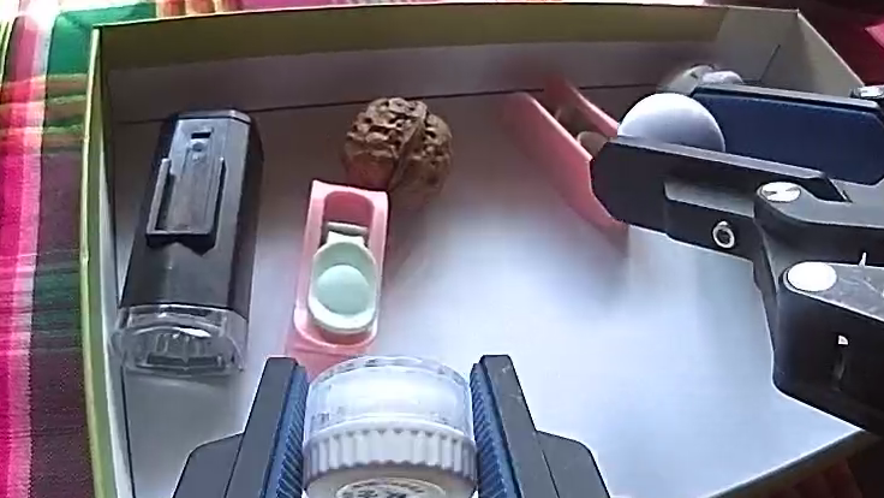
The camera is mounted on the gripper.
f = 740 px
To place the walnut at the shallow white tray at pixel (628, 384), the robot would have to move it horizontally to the right in the image.
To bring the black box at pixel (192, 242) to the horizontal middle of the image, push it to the right.
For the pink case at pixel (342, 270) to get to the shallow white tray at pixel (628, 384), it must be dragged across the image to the right.
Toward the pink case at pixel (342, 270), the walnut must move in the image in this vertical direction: down.
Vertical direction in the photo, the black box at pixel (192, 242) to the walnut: up.
